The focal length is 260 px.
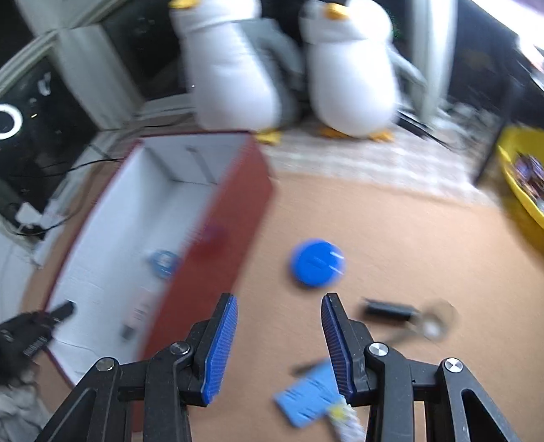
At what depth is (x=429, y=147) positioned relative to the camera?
0.32m

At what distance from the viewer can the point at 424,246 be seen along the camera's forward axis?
245mm

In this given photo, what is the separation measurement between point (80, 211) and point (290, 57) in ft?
1.66

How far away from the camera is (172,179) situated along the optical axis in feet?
1.30

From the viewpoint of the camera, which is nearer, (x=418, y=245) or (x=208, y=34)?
(x=418, y=245)

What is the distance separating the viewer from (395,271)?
241mm

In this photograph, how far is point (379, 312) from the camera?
0.695 ft

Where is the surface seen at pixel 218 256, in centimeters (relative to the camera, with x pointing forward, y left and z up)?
(23.0, 4.9, -3.2)

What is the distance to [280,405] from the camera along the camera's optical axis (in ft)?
0.62

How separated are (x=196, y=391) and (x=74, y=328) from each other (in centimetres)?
32.2

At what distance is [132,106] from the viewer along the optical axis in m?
0.58

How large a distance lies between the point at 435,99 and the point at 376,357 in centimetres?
40.0

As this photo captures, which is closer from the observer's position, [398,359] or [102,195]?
[398,359]

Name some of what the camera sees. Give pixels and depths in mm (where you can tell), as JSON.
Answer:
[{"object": "blue round lid", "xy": [317, 263], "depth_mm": 254}, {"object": "ring", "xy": [389, 311]}, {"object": "light blue card", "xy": [310, 398], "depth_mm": 185}, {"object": "box", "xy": [231, 203], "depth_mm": 234}]

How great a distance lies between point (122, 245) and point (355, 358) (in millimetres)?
353

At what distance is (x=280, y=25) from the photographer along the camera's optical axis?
0.32 meters

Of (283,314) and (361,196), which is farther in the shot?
(361,196)

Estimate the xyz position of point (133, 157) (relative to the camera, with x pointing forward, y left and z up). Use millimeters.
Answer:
(315, 194, 90)
